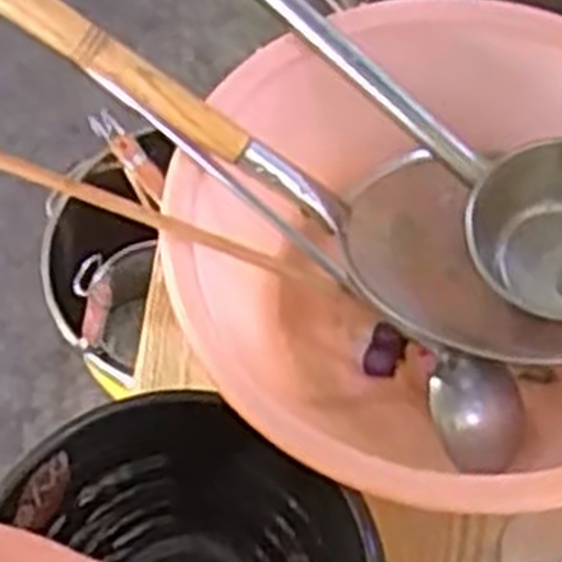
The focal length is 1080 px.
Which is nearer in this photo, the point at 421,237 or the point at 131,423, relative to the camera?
the point at 131,423

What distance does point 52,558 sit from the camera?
393 mm

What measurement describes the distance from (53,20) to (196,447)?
0.871ft

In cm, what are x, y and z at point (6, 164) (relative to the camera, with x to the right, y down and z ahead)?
(-15.6, -6.7, 61.8)

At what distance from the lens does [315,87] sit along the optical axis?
2.514 ft

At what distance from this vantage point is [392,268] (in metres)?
0.75

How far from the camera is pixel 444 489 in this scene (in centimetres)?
57.1

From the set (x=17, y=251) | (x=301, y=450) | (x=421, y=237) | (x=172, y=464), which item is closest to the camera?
(x=301, y=450)

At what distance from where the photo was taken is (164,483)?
0.65m

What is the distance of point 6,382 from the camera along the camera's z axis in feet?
5.22

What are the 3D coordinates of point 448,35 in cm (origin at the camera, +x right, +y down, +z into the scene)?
(11.9, -17.4, 75.1)

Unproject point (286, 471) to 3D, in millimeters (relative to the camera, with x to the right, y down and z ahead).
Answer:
(3, 112, 654)

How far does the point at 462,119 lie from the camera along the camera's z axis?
77.9 cm

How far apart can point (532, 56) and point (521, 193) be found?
0.10 metres

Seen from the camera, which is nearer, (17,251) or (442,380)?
(442,380)

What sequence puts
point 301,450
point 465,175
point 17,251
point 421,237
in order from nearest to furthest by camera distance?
point 301,450
point 465,175
point 421,237
point 17,251

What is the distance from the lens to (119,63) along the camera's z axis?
647 millimetres

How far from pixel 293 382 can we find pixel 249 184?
0.13 metres

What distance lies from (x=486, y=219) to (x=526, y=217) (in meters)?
0.03

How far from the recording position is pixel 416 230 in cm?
80.0

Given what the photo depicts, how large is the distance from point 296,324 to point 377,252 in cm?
7.5

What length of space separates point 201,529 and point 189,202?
0.20 meters

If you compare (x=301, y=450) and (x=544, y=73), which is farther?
(x=544, y=73)
